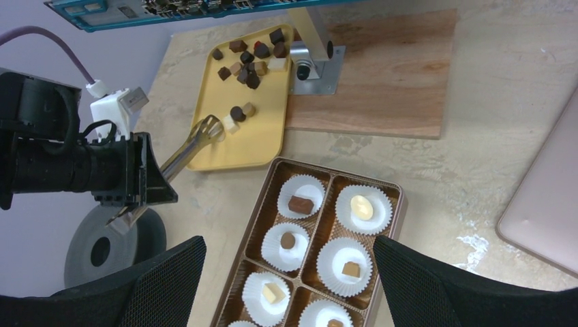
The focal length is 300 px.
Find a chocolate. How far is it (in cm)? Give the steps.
Position in the image: (302, 204)
Edge pixels: (289, 202), (312, 208)
Apparent size = sqrt((312 - 289)^2 + (208 - 202)^2) = 24 px
Real size ≈ 3.7 cm
Depth = focal length * real size / apparent size = 300 * 3.7 / 24 = 46.2 cm
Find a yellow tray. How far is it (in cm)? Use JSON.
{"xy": [249, 148], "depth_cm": 54.0}
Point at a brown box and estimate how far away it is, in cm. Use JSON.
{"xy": [322, 225], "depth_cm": 41.5}
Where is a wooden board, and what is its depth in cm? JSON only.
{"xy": [388, 101], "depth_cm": 45.9}
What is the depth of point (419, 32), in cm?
47.7
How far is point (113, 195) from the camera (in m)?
0.379
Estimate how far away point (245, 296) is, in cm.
43.4
